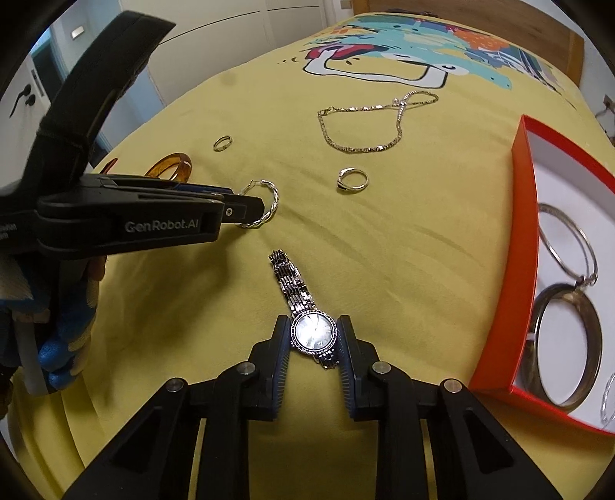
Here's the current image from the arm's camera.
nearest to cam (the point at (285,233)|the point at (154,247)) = the point at (154,247)
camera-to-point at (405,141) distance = 155 millimeters
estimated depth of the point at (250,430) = 89 millimeters
